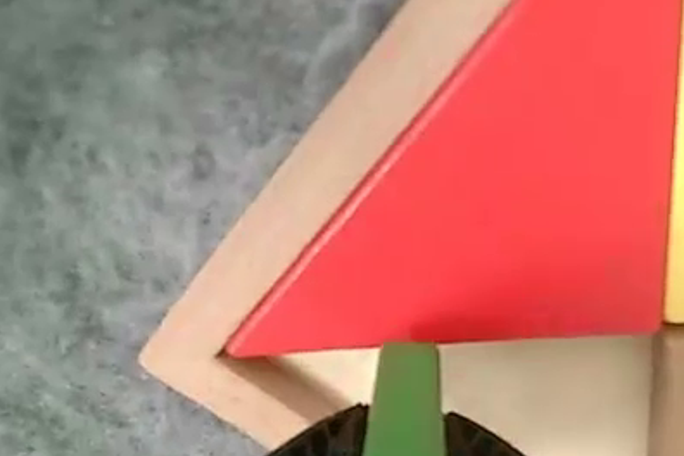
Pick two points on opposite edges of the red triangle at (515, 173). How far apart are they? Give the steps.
True size ≈ 4.7 cm
Edges: (430, 102), (662, 296)
Size in pixels = √((662 − 430)² + (296 − 102)²) = 302 px
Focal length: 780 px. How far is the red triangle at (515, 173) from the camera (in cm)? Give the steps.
Depth = focal length × true size / size in pixels = 780 × 4.7 / 302 = 12.1 cm
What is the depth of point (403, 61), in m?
0.11
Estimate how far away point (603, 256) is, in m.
0.12
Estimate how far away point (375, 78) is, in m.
0.11
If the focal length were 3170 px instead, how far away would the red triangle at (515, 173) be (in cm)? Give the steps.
Depth = focal length × true size / size in pixels = 3170 × 4.7 / 302 = 49.3 cm
